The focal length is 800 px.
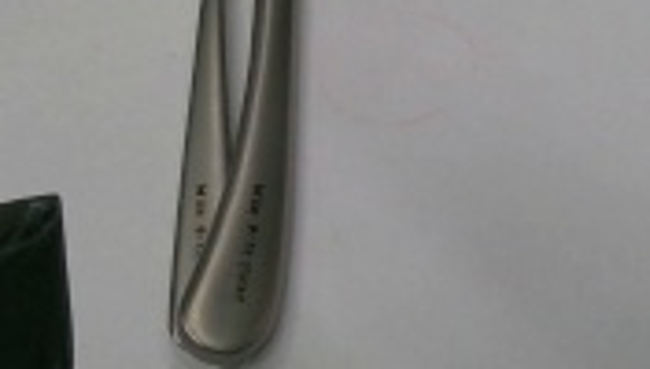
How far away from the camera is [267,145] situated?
18.3cm

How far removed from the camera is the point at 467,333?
153mm

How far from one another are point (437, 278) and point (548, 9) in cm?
8.3

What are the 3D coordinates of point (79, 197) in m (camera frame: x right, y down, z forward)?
(-0.056, 0.003, 0.188)

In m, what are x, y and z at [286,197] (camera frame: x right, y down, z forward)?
(-0.008, 0.003, 0.176)

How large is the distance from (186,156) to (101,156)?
0.076ft

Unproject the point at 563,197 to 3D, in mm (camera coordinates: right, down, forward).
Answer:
(50, 3, 167)

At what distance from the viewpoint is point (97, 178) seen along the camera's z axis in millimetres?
191

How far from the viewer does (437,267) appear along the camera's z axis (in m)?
0.162

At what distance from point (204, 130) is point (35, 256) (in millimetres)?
113

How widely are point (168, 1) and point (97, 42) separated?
0.023 metres

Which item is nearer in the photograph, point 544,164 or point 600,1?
point 544,164

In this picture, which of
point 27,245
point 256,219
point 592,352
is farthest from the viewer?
point 256,219

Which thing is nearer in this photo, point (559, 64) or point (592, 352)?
point (592, 352)

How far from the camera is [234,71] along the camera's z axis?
8.00 inches

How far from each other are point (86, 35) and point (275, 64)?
0.060m

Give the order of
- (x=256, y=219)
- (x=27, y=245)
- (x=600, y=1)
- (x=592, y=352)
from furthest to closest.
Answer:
1. (x=600, y=1)
2. (x=256, y=219)
3. (x=592, y=352)
4. (x=27, y=245)

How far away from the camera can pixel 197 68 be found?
203 millimetres

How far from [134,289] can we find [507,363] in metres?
0.078

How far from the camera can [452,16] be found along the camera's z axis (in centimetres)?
20.4

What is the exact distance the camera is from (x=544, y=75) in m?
0.188

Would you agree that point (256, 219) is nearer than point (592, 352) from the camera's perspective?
No

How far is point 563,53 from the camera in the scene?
19.1 centimetres
